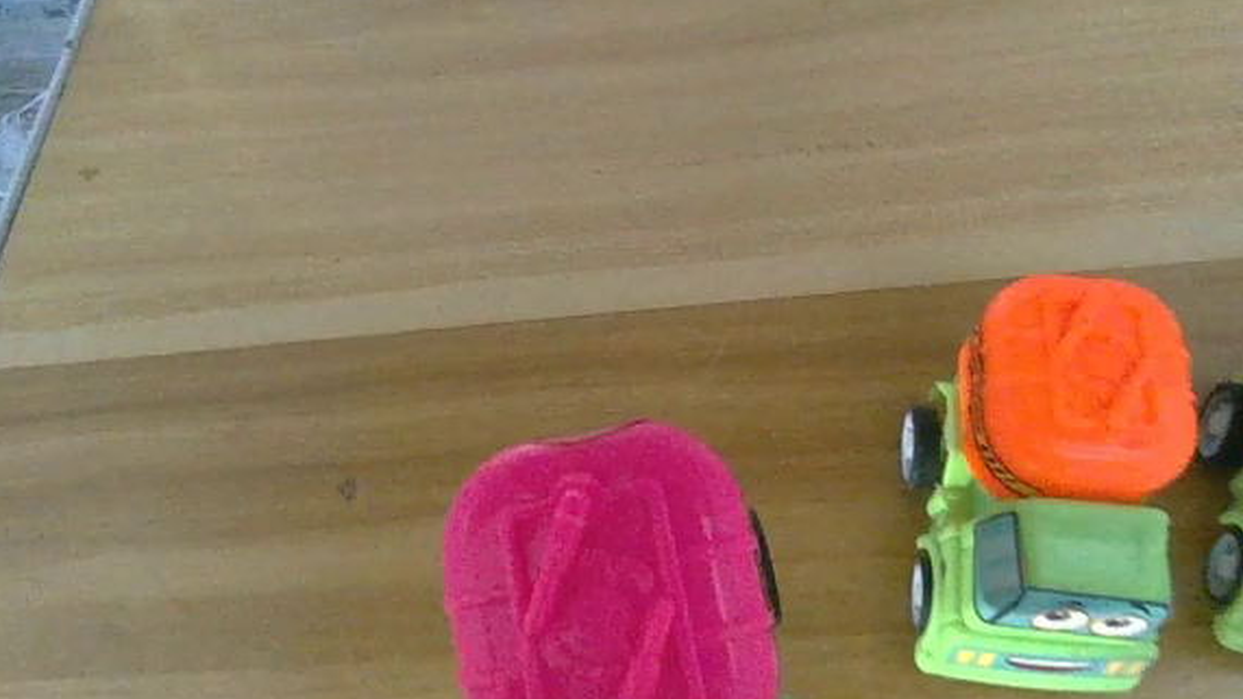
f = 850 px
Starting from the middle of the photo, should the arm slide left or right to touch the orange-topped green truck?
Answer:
Right.
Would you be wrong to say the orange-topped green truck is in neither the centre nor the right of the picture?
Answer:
Yes.
